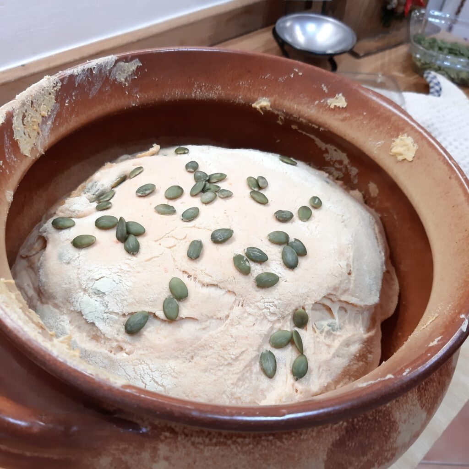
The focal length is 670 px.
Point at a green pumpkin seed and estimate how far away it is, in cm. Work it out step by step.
Pixel: (268, 363)
Edge pixels: (265, 350), (271, 378)
Apparent size = √((271 - 265)² + (378 - 350)²) = 29 px
Actual size ≈ 1.3 cm
Distance from the camera = focal length × actual size / apparent size = 670 × 1.3 / 29 = 30.0 cm
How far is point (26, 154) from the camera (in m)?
0.324
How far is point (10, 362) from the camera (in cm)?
26.9
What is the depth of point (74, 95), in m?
0.345
